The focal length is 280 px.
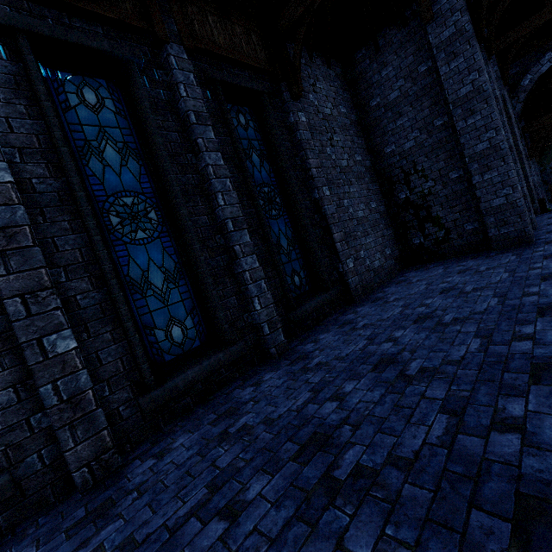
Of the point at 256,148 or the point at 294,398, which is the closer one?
the point at 294,398

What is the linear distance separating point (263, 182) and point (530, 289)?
17.2 feet

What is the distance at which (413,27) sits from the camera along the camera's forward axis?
7656 millimetres

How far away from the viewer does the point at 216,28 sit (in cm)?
558

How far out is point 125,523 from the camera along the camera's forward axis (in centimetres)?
231

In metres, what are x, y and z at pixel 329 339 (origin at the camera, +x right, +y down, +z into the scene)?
(0.97, 1.16, 5.05)

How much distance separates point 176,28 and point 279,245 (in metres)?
4.36

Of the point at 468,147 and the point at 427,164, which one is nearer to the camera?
the point at 468,147

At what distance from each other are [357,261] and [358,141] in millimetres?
4203

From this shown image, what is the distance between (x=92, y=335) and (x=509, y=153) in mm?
9870

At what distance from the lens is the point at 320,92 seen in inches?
311

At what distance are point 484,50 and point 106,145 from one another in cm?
1047

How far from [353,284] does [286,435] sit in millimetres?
4901

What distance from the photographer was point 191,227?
4508 millimetres

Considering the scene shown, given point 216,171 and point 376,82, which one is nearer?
point 216,171

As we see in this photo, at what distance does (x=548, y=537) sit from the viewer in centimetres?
131

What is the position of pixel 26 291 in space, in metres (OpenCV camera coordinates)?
(-2.65, 0.17, 2.93)

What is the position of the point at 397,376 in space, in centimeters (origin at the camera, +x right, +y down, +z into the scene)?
(136, 113, 310)

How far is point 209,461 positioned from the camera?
9.03 feet

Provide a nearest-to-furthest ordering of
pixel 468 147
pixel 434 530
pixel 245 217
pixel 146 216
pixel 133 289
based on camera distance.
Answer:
pixel 434 530 < pixel 133 289 < pixel 146 216 < pixel 245 217 < pixel 468 147

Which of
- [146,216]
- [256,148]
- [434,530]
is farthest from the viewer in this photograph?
[256,148]

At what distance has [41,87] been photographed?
11.5ft

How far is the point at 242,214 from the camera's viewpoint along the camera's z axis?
16.7 feet
